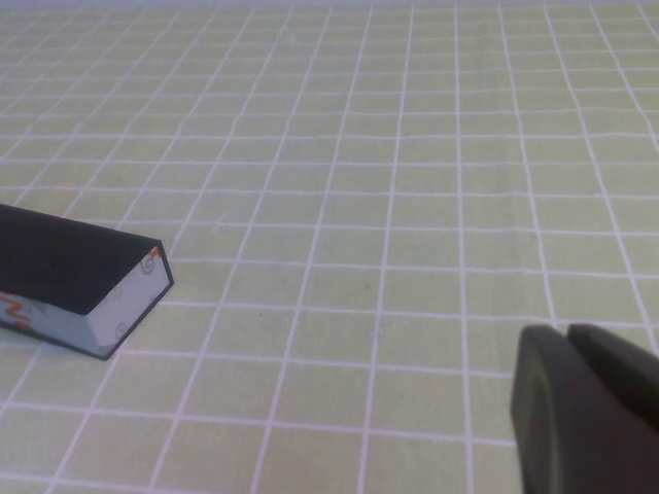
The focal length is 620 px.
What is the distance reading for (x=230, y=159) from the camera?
1.616 feet

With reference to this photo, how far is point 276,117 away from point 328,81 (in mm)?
76

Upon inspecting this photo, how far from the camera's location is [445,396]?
1.009 ft

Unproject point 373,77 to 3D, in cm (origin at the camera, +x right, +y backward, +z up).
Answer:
(4.3, -58.1, 16.9)

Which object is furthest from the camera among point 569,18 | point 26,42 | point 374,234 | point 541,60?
point 26,42

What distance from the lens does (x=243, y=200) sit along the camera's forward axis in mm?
449

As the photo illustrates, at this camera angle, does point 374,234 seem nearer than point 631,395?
No

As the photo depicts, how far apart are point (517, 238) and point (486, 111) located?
0.167 meters

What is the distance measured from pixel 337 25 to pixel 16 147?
349 mm

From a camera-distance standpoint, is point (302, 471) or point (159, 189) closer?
point (302, 471)

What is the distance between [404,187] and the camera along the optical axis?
44.5 cm

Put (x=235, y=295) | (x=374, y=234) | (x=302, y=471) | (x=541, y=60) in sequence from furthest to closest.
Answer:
(x=541, y=60)
(x=374, y=234)
(x=235, y=295)
(x=302, y=471)

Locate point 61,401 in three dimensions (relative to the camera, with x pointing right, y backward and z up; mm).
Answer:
(-137, -325, -73)

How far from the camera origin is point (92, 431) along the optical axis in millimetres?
309

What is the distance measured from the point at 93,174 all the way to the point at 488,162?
0.992 feet

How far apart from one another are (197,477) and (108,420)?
0.060m

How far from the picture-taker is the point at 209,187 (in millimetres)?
464

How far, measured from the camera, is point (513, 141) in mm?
480

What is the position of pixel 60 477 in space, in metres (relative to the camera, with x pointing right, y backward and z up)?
(-0.123, -0.292, -0.101)

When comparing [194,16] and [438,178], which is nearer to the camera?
[438,178]

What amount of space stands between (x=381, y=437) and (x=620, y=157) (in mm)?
293

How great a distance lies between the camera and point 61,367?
13.48 inches

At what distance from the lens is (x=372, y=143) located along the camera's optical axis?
49.4 centimetres
